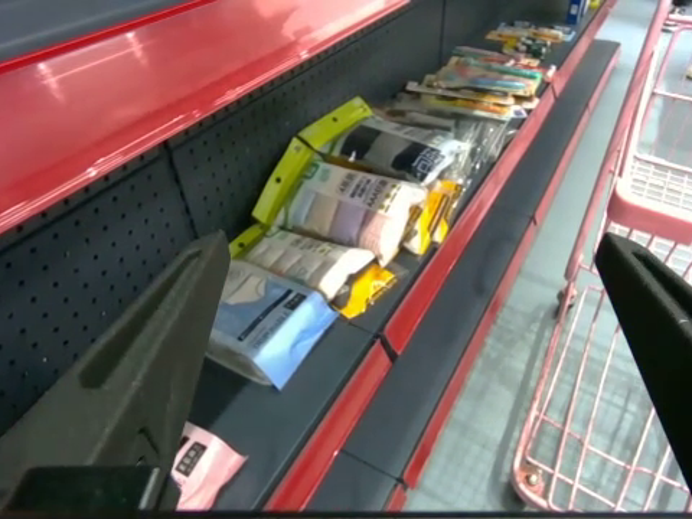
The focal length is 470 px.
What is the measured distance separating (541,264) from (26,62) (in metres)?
1.38

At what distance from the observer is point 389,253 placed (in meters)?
0.66

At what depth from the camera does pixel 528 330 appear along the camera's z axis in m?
1.20

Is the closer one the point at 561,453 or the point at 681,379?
the point at 681,379

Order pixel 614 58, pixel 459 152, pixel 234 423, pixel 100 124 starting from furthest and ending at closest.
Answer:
pixel 614 58 > pixel 459 152 > pixel 234 423 > pixel 100 124

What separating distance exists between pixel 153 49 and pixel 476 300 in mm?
1038

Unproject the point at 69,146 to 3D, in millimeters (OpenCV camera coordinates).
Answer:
(-94, -38, 170)

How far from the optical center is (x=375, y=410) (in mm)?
939

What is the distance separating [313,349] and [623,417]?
2.778ft

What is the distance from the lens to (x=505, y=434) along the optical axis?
101.7 cm

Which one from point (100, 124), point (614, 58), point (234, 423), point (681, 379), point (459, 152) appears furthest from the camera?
point (614, 58)

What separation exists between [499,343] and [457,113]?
0.59 metres

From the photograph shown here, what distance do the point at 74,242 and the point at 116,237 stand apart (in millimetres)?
50

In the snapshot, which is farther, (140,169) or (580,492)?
(580,492)

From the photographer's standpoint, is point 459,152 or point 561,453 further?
point 561,453

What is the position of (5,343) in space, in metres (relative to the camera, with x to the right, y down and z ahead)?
(-0.357, 0.089, 0.525)

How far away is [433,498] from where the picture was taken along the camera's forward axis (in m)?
0.93

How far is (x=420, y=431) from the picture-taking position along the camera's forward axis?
2.978 feet

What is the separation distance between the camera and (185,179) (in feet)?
2.19

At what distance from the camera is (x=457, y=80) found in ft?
3.52

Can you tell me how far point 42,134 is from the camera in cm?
16.3

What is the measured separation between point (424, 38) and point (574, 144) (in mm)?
819

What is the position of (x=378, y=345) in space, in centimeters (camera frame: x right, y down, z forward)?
(4.2, 10.9, 59.5)
